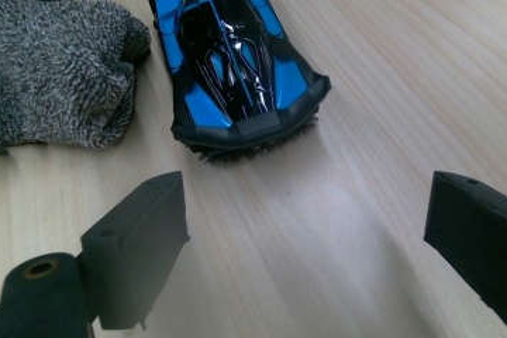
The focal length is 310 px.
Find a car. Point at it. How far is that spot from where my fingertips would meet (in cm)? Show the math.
Where the fingertips would meet: at (302, 186), depth ≈ 11.2 cm
Car: at (241, 64), depth ≈ 14.0 cm
Forward = object depth - fingertip depth = 14.0 - 11.2 = 2.8 cm
Right of the fingertips ≈ -2.6 cm
Down from the fingertips ≈ -5.4 cm
Straight-line distance = sqrt(forward^2 + right^2 + down^2) = sqrt(2.8^2 + (-2.6)^2 + (-5.4)^2) = 6.6 cm
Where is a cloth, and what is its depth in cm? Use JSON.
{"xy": [49, 69], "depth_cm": 12.5}
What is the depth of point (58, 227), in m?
0.146
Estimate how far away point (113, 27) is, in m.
0.138
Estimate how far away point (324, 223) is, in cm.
13.4
